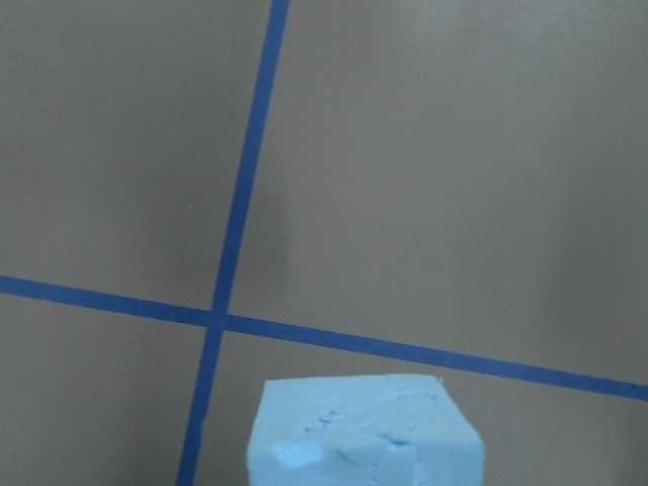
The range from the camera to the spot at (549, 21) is 28.5cm.
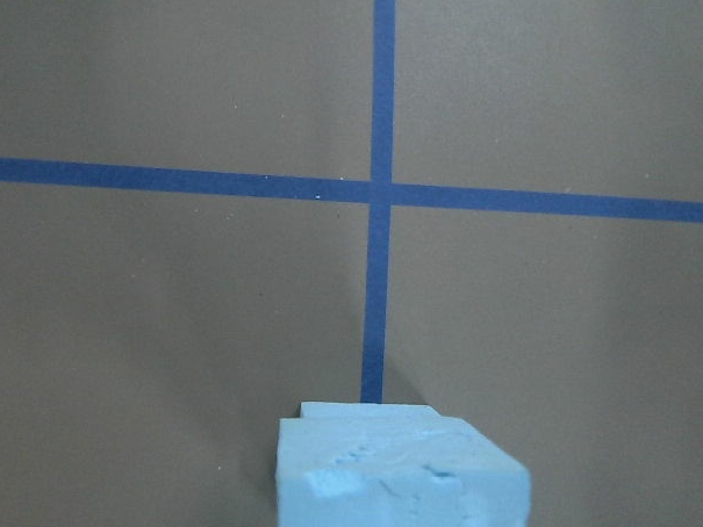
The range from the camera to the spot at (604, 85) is 26.0cm.
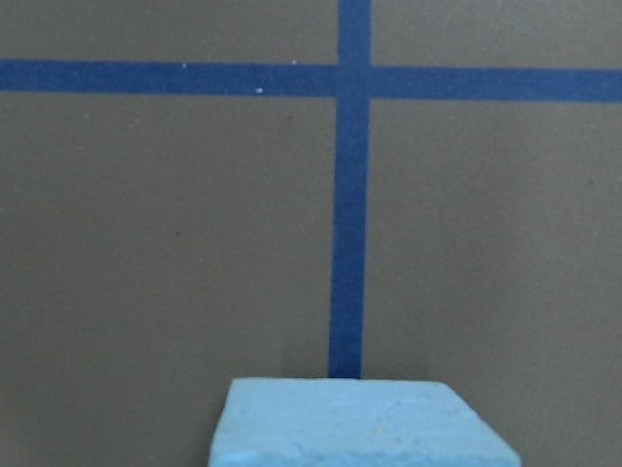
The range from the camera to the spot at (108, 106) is 18.9cm.
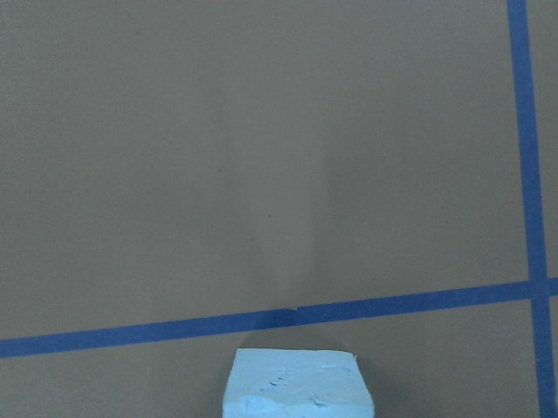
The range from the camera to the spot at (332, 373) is 18.7cm.
